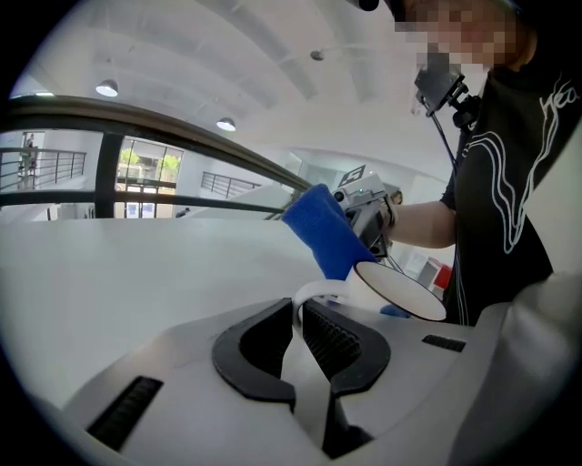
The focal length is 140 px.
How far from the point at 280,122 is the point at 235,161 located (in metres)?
4.418

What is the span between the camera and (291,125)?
3.489 metres

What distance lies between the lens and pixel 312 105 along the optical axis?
3.119m

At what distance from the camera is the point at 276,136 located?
3775 mm

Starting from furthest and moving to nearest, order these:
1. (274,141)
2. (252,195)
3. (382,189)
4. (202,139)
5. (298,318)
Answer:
(274,141)
(252,195)
(202,139)
(382,189)
(298,318)

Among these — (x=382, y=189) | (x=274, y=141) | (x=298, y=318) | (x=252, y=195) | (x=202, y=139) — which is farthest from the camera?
(x=274, y=141)

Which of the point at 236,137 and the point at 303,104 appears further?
the point at 236,137

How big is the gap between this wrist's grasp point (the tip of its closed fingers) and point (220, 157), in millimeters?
578

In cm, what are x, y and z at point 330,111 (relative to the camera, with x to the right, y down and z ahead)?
(98.1, -318.8, 290.5)

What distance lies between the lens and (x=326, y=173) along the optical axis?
16.376 ft

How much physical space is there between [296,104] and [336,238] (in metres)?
5.077

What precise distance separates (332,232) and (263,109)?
586.8 cm

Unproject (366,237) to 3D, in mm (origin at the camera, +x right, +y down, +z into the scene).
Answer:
(79, 6, 137)

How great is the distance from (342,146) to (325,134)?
0.594m

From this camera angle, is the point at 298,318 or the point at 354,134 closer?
the point at 298,318

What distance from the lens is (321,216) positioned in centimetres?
9.8

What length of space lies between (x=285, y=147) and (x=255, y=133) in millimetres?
1426

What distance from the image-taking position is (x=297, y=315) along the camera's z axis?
9.4 centimetres

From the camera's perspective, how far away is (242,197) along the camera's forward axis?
2371mm

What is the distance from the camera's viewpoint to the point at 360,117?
2570mm

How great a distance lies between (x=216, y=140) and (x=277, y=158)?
4.085m

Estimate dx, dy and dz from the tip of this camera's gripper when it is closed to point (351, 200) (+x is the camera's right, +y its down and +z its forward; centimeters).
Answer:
(8.1, -10.0, 9.0)

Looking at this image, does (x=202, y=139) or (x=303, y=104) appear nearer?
(x=202, y=139)

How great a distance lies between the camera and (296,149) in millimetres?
3712

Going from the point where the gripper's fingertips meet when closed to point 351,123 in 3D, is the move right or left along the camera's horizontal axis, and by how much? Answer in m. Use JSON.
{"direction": "right", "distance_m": 1.404}

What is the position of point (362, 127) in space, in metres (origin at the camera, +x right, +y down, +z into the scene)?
(1.621, -2.440, 2.590)
